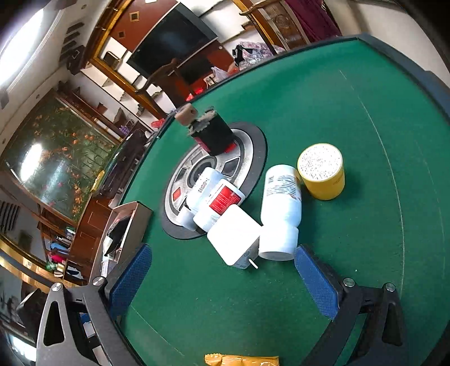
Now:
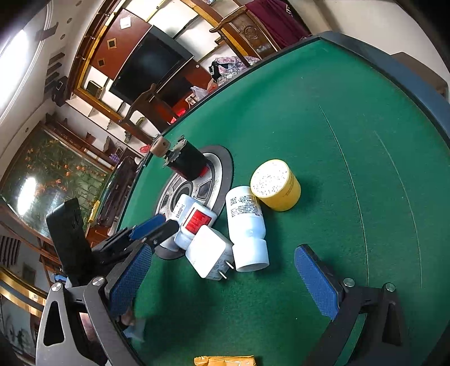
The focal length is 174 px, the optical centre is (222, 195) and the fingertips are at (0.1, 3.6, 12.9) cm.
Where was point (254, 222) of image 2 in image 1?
[292, 206]
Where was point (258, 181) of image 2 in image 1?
[306, 163]
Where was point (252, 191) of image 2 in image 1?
[299, 172]
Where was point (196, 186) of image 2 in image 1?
[220, 161]
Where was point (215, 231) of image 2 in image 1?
[245, 212]
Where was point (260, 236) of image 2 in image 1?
[295, 223]
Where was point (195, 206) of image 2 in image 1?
[223, 182]
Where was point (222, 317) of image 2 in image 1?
[245, 311]
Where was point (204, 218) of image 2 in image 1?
[233, 196]
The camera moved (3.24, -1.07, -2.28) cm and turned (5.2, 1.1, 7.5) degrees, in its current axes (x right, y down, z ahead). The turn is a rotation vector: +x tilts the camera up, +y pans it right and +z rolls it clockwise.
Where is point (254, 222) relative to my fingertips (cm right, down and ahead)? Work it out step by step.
Same point in image 1: (292, 206)
Lens distortion: too large to triangulate
Estimated depth ≈ 15.1 cm
Right of the camera = (x - centre x) * depth / focal length = (254 - 222) * 15.1 / 174 = 2.8 cm
Down from the camera = (y - centre y) * depth / focal length = (222 - 195) * 15.1 / 174 = 2.3 cm
From the fingertips = (right, down, depth) - fingertips = (2.8, 2.3, 15.1) - (0.1, 3.6, 12.9) = (2.7, -1.3, 2.2) cm
Is that point where the fingertips would close? no
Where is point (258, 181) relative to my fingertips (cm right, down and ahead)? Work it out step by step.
Same point in image 1: (306, 163)
Lens distortion: too large to triangulate
Estimated depth ≈ 16.0 cm
Right of the camera = (x - centre x) * depth / focal length = (258 - 222) * 16.0 / 174 = 3.3 cm
Down from the camera = (y - centre y) * depth / focal length = (181 - 195) * 16.0 / 174 = -1.3 cm
From the fingertips = (right, down, depth) - fingertips = (3.3, -1.3, 16.0) - (0.1, 3.6, 12.9) = (3.2, -4.9, 3.1) cm
Is that point where the fingertips would close? no
